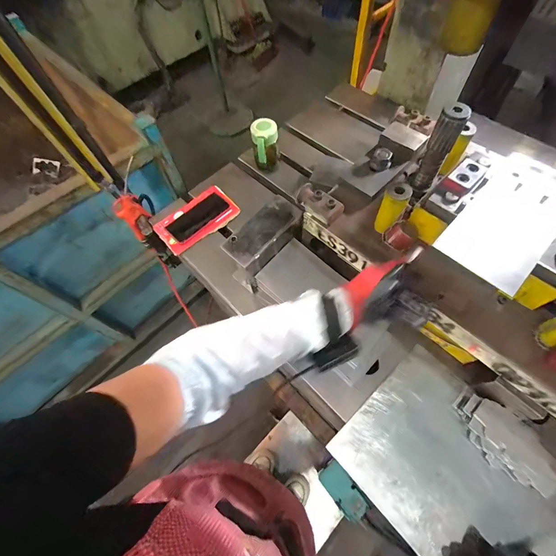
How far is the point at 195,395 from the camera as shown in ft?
1.028

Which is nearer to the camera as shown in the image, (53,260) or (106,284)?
(53,260)

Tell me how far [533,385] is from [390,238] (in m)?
0.296

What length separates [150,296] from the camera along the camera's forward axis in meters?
1.527

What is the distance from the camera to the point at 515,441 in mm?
482

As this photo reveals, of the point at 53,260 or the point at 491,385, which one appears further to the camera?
the point at 53,260

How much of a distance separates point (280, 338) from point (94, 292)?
1.063 metres

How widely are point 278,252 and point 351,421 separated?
343 mm

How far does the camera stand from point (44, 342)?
114.5 cm

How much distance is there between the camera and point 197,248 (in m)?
0.738

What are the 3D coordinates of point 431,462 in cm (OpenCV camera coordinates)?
(25.6, 30.6, 49.5)

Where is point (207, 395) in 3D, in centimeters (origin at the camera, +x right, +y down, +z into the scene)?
(-7.5, 12.5, 31.8)

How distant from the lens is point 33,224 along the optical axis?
838mm

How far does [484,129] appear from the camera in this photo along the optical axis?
1.144 m

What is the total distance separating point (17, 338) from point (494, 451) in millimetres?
1402

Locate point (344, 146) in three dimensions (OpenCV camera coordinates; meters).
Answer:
(0.211, -0.417, 0.913)

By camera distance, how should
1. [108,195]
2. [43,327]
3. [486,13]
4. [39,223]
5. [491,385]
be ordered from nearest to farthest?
[486,13]
[491,385]
[39,223]
[108,195]
[43,327]

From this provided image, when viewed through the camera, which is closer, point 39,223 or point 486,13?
point 486,13

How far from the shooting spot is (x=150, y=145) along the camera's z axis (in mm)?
901

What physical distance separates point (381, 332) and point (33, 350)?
1.270 meters

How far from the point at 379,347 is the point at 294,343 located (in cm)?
27.5

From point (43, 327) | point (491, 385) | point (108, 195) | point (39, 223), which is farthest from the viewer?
point (43, 327)

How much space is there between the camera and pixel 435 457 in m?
0.497
